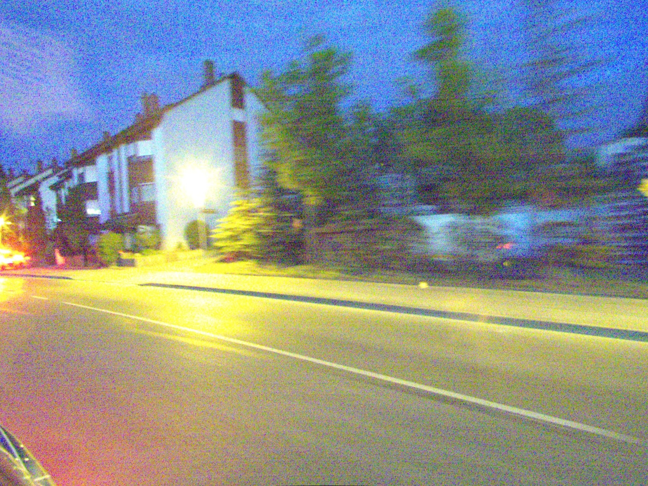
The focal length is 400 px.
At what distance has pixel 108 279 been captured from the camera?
19.6 metres

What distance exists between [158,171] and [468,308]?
72.9 feet

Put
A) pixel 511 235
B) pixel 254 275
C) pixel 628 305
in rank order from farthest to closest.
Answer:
pixel 254 275, pixel 511 235, pixel 628 305

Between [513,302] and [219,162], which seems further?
[219,162]

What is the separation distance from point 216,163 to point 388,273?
1852 cm

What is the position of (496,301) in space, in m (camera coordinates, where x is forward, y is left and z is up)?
(8.34, -3.58, -1.18)

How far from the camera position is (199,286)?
14.0m

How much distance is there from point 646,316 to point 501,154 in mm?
4716

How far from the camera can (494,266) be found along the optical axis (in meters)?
10.5

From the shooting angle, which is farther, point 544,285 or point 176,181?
point 176,181

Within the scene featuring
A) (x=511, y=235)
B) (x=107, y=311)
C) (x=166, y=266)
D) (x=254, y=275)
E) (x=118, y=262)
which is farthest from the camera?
(x=118, y=262)

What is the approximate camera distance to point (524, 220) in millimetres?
23386

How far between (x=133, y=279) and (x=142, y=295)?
6.23m

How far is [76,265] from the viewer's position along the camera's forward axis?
27440 millimetres

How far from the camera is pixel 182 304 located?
34.8 feet

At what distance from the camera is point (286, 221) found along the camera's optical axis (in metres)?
17.9

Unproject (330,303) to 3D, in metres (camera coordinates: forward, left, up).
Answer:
(9.63, -0.16, -1.40)

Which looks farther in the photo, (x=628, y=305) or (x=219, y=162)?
(x=219, y=162)

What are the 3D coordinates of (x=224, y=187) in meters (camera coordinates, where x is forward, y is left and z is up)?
(27.49, 6.72, 3.68)

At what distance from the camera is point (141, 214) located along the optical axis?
25586 millimetres

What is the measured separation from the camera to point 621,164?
17172 millimetres

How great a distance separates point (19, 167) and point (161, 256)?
58.0 meters

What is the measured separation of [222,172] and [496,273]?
2113 cm
